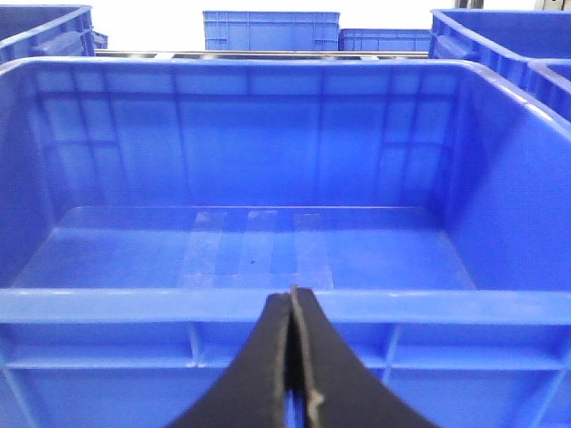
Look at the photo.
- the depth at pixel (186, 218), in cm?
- about 47.2 cm
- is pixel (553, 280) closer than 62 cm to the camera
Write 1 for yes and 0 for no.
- 1
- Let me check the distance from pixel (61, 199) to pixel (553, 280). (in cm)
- about 44.4 cm
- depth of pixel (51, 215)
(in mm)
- about 446 mm
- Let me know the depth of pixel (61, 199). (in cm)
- about 46.1 cm
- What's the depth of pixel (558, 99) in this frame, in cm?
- about 35.7 cm
